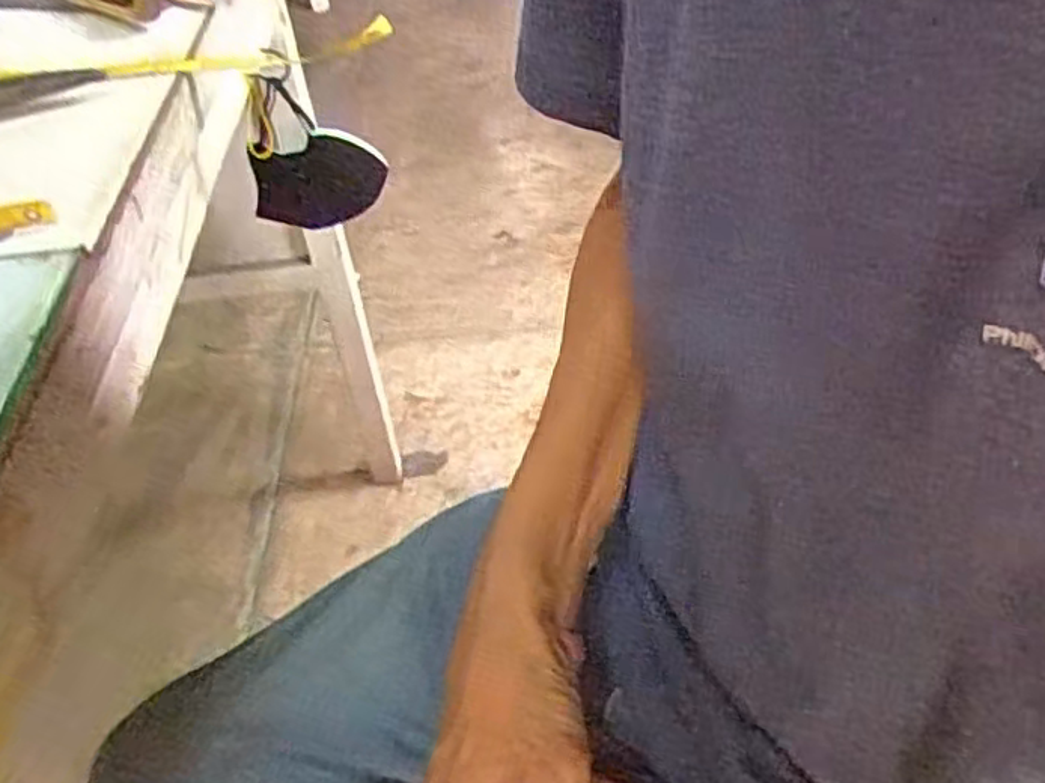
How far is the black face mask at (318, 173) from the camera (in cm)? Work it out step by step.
Edges: (252, 173), (388, 173)
True span ≈ 12.2 cm
Apparent span = 388 - 252 = 136 px
Focal length ≈ 910 px
Depth = focal length × true span / apparent span = 910 × 12.2 / 136 = 81.6 cm
